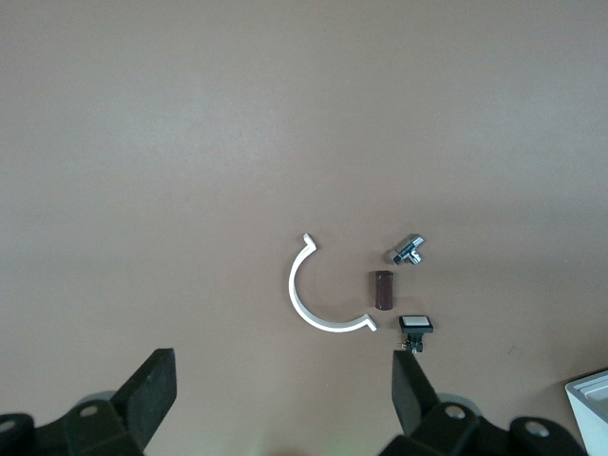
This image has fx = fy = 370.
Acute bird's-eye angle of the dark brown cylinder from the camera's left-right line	88°
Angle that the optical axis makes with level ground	80°
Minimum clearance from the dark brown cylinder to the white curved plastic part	0.8 inches
